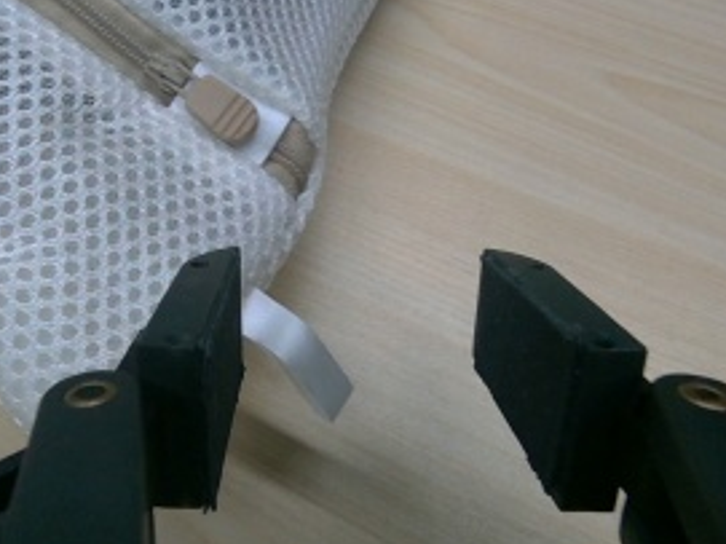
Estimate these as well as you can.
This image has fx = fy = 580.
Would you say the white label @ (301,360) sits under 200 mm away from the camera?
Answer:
yep
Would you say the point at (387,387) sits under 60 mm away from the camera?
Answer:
nope
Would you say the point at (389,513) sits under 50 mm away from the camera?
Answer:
nope
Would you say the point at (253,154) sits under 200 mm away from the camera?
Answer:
yep
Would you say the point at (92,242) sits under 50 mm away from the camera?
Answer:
nope
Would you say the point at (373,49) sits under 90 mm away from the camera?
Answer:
nope
